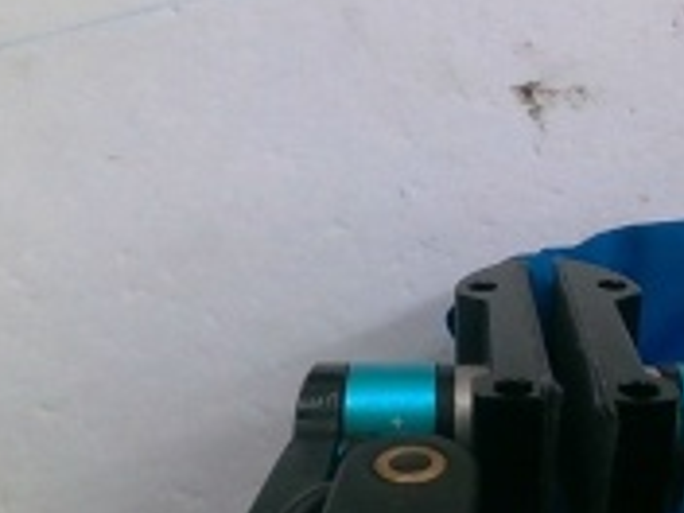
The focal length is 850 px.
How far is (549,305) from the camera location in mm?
102

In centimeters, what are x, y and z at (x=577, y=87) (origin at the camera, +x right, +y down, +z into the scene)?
(4.1, -3.0, 14.6)

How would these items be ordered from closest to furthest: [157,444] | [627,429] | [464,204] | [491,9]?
[627,429] → [157,444] → [464,204] → [491,9]

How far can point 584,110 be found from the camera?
0.143 metres

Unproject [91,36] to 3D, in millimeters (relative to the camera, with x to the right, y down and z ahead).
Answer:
(-38, -34, 143)

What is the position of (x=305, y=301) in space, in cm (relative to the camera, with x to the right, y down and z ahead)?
(-0.5, 0.6, 12.1)

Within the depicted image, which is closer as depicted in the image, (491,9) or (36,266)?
(36,266)

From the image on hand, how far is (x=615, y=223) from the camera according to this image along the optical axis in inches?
5.08

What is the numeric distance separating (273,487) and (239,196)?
0.196 ft

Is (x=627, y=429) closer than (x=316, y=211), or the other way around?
(x=627, y=429)

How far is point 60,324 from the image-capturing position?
0.384ft

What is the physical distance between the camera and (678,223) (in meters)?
0.121

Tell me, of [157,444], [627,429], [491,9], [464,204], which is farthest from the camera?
[491,9]

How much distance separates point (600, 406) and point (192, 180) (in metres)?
0.075

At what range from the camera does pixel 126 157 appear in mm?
132

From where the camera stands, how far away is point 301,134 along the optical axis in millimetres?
136

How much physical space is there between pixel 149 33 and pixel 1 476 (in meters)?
0.073

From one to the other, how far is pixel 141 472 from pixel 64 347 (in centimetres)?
2.0

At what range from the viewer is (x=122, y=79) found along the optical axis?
139 millimetres

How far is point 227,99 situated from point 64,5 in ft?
0.102

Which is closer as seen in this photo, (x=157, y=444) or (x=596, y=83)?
(x=157, y=444)

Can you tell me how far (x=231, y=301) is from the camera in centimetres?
12.0

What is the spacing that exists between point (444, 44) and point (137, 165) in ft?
0.183
